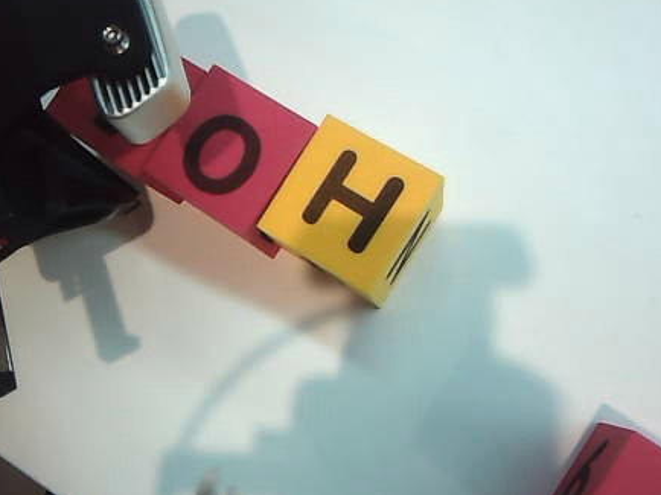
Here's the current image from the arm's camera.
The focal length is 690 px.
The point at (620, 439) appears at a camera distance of 0.234 meters.
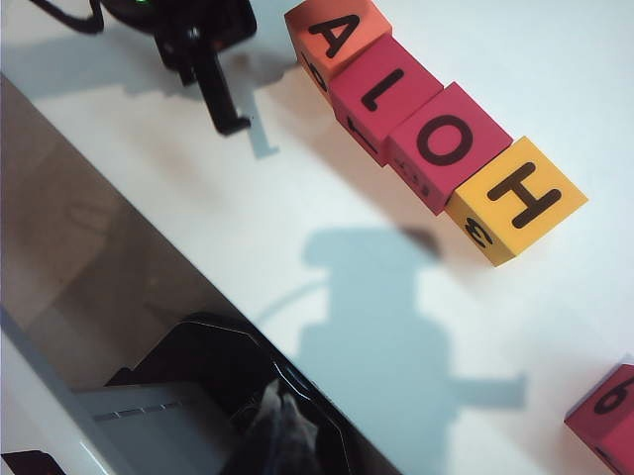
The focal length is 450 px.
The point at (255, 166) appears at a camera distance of 0.329 meters.
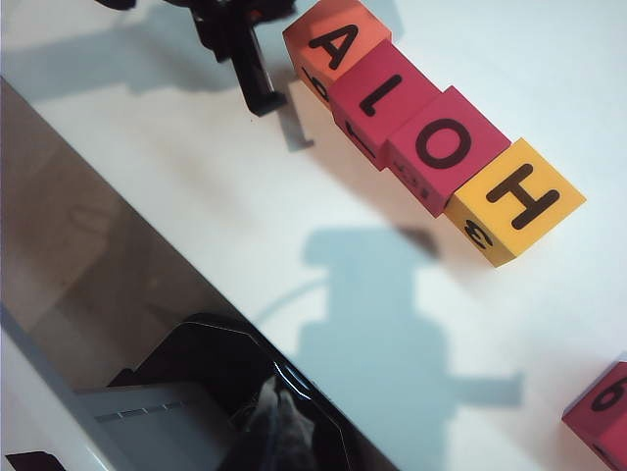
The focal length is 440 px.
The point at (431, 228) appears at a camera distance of 0.304 meters.
